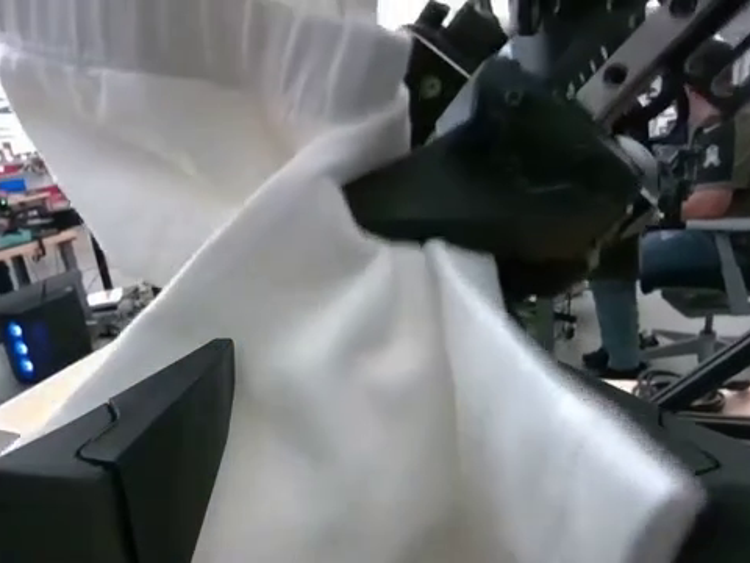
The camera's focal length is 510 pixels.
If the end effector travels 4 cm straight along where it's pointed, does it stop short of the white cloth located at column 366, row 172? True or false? false
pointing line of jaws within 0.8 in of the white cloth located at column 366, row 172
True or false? false
